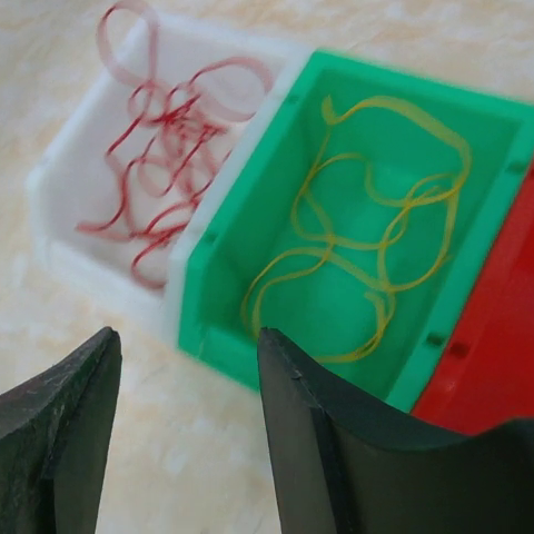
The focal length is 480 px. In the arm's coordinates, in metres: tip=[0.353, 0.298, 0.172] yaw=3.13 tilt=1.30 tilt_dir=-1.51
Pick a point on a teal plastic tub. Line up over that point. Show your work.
Teal plastic tub: at (316, 306)
Going straight down, the gripper lands at: (263, 407)
Error right in the image ≈ 0.036 m
Error up in the image ≈ 0.058 m
Image right, in the arm's axes = (cos(yaw), sin(yaw)) = (cos(3.13), sin(3.13)) = (-1.000, 0.012)
Image up, in the arm's axes = (-sin(yaw), cos(yaw)) = (-0.012, -1.000)
Move = error right * image right + error up * image up = 0.036 * (-1.000, 0.012) + 0.058 * (-0.012, -1.000) = (-0.037, -0.058) m
Goal = tip + move = (0.353, 0.298) + (-0.037, -0.058) = (0.316, 0.240) m
Distance to move = sqrt((-0.037)^2 + (-0.058)^2) = 0.069 m
Lined up before the move (within 0.02 m)? 0.069 >= 0.02, so no
